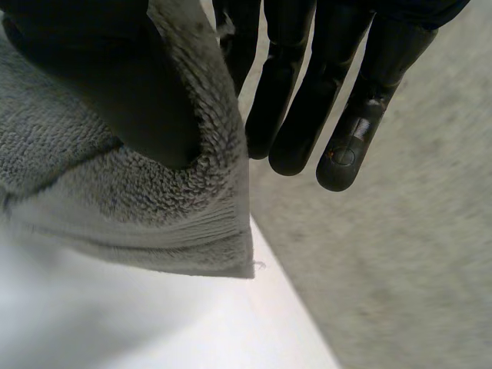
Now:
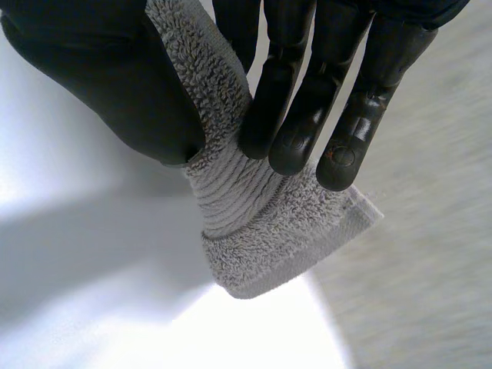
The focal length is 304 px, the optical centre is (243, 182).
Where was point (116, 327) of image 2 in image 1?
out of view
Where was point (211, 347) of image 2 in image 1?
out of view
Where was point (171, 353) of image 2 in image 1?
out of view
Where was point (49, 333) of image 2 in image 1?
out of view
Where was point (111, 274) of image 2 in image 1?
[152, 341]
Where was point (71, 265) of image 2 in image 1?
[120, 334]
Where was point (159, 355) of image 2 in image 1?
out of view
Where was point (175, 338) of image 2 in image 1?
out of view
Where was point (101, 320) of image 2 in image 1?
out of view
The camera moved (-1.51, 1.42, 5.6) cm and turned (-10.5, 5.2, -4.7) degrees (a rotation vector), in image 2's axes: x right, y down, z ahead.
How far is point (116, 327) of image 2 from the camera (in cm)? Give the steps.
In image 1: out of view, so can't triangulate
Depth by eye ≈ 28.0 cm
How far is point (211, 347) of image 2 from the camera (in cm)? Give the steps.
In image 1: out of view, so can't triangulate
Depth by eye ≈ 36.8 cm
